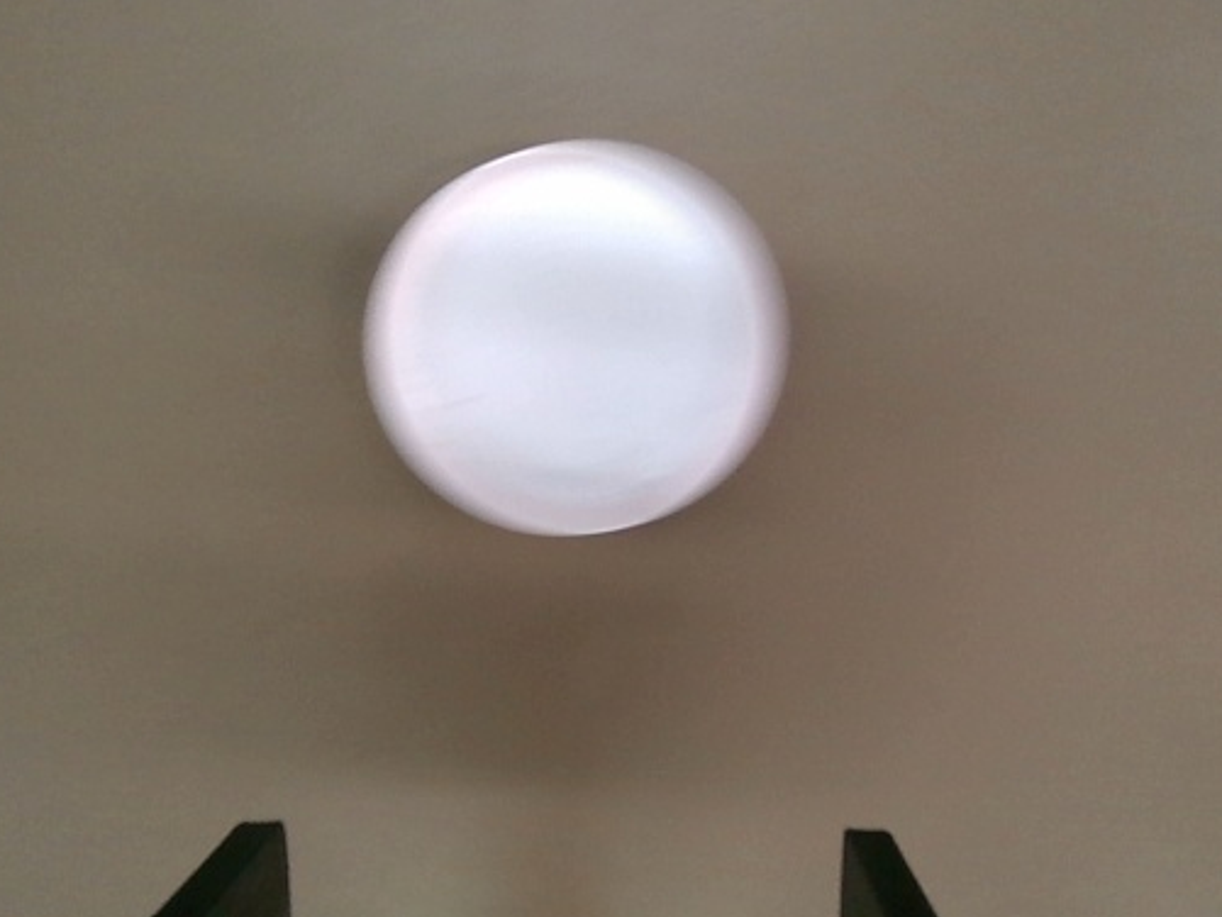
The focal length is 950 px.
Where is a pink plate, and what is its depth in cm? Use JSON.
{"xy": [576, 335], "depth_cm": 45.4}
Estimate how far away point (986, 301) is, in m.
0.46
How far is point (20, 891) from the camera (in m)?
0.55
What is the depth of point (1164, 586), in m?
0.53
